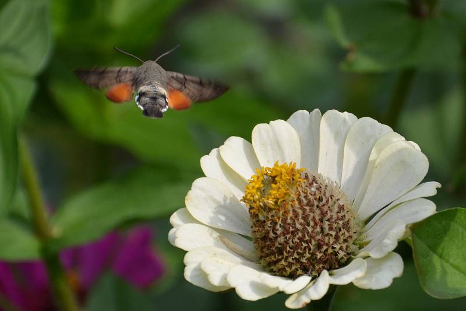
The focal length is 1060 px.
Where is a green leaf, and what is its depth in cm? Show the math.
Position in the image: (117, 206)
Opposite edges: (53, 229), (187, 184)
Span in the image = sqrt((187 - 53)**2 + (229 - 184)**2) = 141 px
True span ~ 4.8 cm
Depth = focal length * true span / span in the image = 1060 * 4.8 / 141 = 36.1 cm
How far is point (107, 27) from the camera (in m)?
0.392
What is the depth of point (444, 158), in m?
0.411
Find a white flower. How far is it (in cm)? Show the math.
Position in the image: (329, 184)
Opposite edges: (173, 244), (427, 170)
Span in the image = sqrt((427 - 173)**2 + (244 - 170)**2) = 265 px
True span ~ 6.7 cm
Depth = focal length * true span / span in the image = 1060 * 6.7 / 265 = 26.8 cm
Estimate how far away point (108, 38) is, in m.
0.399
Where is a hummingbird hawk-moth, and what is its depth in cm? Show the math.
Position in the image: (151, 86)
Opposite edges: (77, 75), (225, 91)
Span in the image = sqrt((225 - 77)**2 + (91 - 75)**2) = 149 px
True span ~ 4.0 cm
Depth = focal length * true span / span in the image = 1060 * 4.0 / 149 = 28.5 cm
